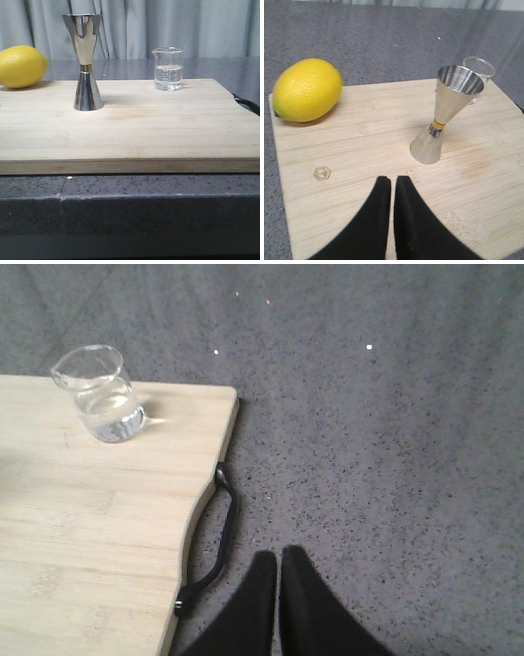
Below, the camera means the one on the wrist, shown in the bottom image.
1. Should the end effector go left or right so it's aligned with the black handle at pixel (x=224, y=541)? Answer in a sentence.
From the hand's current position, the black handle at pixel (x=224, y=541) is to the left.
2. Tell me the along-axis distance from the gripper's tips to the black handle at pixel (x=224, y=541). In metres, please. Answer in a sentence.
To be level with the black handle at pixel (x=224, y=541), the gripper must still advance 0.144m.
